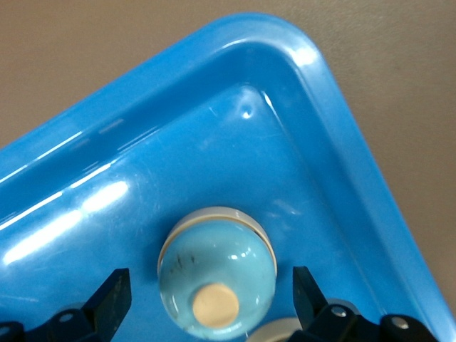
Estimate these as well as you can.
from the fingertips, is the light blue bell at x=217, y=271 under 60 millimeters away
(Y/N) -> Y.
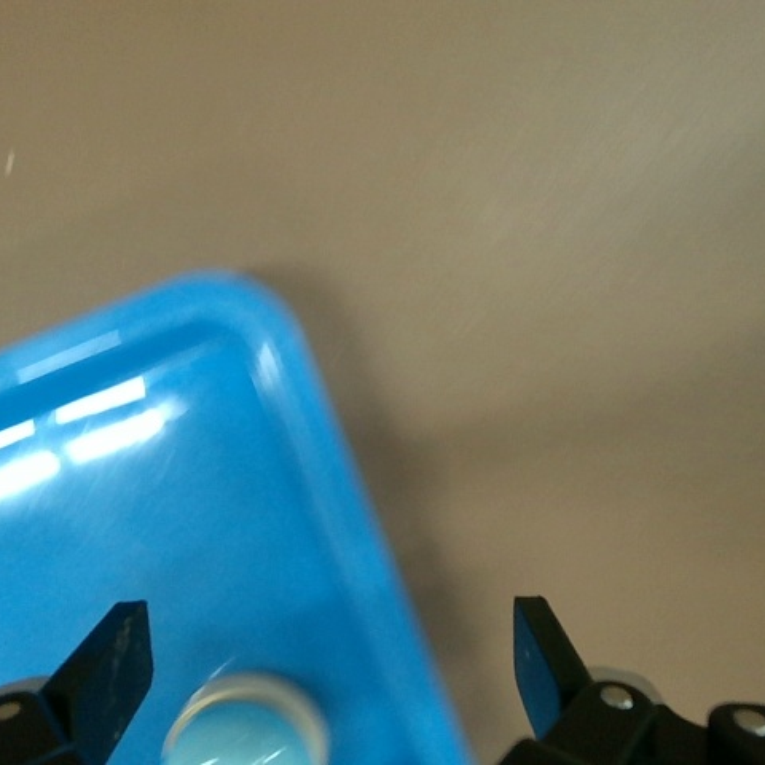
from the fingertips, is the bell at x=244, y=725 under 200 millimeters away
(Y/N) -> Y.
